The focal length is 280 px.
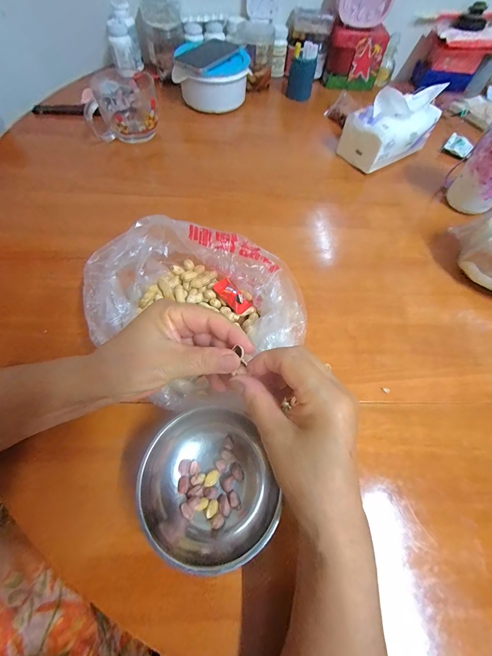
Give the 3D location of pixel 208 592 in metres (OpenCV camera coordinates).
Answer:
(-0.032, 0.228, 0.238)

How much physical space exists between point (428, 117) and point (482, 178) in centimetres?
17.7

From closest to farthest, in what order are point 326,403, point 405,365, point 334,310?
point 326,403
point 405,365
point 334,310

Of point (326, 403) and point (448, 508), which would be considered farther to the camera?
point (448, 508)

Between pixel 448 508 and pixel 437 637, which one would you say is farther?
pixel 448 508

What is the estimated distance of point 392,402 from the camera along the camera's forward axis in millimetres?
320

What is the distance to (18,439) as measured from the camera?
10.14 inches

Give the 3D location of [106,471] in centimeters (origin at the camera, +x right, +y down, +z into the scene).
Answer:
(-13.6, 14.1, 27.1)

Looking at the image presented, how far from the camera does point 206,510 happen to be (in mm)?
245

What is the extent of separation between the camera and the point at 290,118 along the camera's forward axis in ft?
2.446

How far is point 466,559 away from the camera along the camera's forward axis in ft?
0.840

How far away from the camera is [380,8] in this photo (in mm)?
646

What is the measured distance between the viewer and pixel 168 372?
0.705ft

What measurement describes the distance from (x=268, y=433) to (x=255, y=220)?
374 millimetres

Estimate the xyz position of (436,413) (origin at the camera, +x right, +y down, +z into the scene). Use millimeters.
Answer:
(218, 98, 317)

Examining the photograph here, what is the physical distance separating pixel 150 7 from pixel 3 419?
3.044ft

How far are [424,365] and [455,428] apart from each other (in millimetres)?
75

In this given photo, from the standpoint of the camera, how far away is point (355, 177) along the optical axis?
0.538 m

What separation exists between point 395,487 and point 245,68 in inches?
31.59

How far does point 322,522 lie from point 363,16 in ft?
3.320

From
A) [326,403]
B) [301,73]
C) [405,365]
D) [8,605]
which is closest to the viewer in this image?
[326,403]

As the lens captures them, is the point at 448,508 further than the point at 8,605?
Yes

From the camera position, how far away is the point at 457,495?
0.278m
